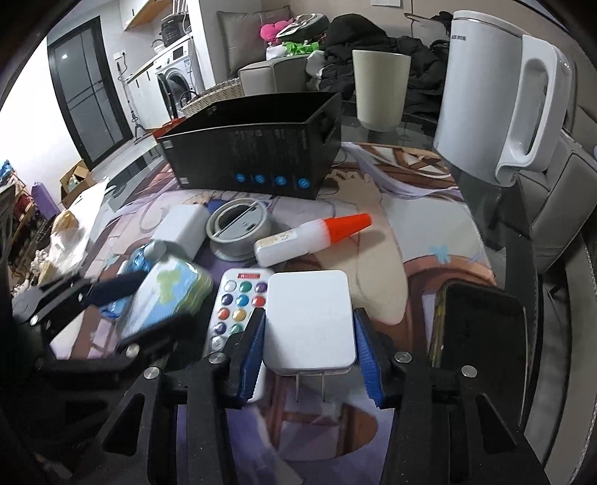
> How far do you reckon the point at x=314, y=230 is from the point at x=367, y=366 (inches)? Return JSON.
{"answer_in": 4}
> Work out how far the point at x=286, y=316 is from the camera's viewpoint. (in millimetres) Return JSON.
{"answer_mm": 111}
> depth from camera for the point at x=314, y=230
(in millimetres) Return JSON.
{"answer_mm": 149}
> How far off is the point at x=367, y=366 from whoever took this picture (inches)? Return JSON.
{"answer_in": 3}
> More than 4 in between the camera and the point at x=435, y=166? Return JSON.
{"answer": true}
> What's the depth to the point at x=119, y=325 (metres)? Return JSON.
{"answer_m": 0.12}
